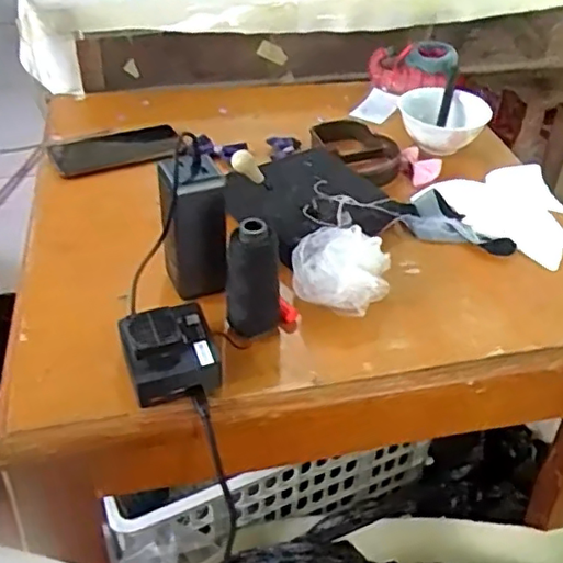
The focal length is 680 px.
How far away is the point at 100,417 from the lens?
557 millimetres

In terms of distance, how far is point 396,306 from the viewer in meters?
0.659

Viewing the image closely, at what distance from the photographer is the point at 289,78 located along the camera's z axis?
107.7 cm

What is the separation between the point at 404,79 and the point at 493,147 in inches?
7.95

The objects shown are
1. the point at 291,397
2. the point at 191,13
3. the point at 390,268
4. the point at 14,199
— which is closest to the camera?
the point at 291,397

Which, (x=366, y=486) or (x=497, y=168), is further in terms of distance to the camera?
(x=366, y=486)

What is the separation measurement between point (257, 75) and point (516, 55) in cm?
47.2

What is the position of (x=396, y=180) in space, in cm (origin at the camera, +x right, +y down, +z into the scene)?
(14.4, -12.6, 83.2)

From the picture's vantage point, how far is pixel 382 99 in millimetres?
999

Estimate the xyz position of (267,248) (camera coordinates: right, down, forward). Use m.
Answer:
(-0.011, -0.027, 0.555)

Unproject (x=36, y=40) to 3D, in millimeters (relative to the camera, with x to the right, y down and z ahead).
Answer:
(-357, -353, 995)

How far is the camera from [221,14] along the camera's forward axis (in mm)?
986

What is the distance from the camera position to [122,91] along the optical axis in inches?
40.44

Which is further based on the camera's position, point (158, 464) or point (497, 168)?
point (497, 168)

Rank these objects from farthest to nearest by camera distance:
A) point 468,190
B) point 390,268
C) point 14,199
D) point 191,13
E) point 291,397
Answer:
point 14,199, point 191,13, point 468,190, point 390,268, point 291,397

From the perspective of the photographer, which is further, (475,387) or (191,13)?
(191,13)

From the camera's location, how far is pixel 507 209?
0.785 meters

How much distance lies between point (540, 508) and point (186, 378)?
0.545 m

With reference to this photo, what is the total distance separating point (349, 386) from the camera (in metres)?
0.585

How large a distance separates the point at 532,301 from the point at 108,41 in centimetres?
68.0

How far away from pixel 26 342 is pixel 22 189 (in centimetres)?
131.9

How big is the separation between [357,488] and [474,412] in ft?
1.403

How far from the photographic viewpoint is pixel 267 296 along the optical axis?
58.2 cm
